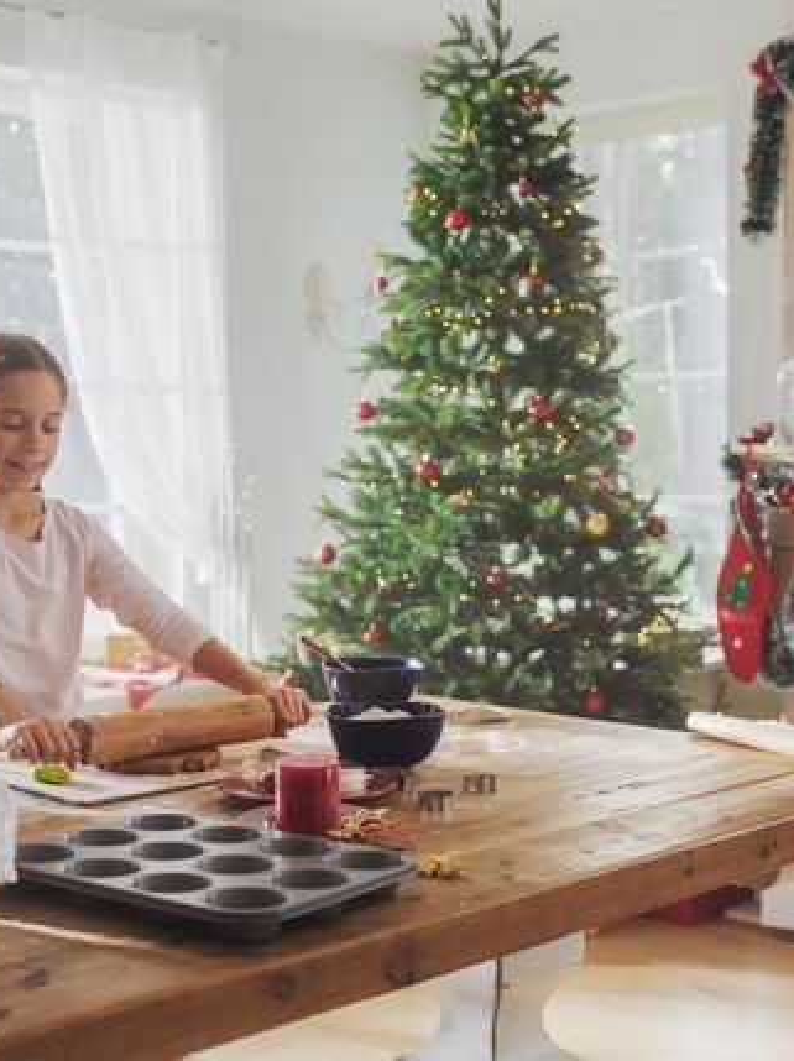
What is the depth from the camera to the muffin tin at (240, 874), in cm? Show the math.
Edge pixels: (21, 841), (370, 899)
Real span across the line of sight ≈ 27.6 cm
Span in the image = sqrt((370 - 21)^2 + (899 - 841)^2) = 354 px
Focal length ≈ 1660 px
Distance = focal length * real span / span in the image = 1660 * 27.6 / 354 = 129.4 cm
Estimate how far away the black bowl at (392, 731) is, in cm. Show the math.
Edge pixels: (328, 731), (444, 727)
Real span across the line of sight ≈ 12.4 cm
Span in the image = sqrt((444 - 328)^2 + (731 - 727)^2) = 116 px
Distance = focal length * real span / span in the image = 1660 * 12.4 / 116 = 177.4 cm
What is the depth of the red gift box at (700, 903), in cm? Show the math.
Edge pixels: (657, 920), (751, 889)
Real span across the line of sight ≈ 24.0 cm
Span in the image = sqrt((751 - 657)^2 + (920 - 889)^2) = 99 px
Distance = focal length * real span / span in the image = 1660 * 24.0 / 99 = 402.4 cm
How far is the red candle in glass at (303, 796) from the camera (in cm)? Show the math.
Edge pixels: (307, 754), (307, 836)
Real span across the line of sight ≈ 7.3 cm
Span in the image = 836 - 754 = 82 px
Distance = focal length * real span / span in the image = 1660 * 7.3 / 82 = 147.8 cm
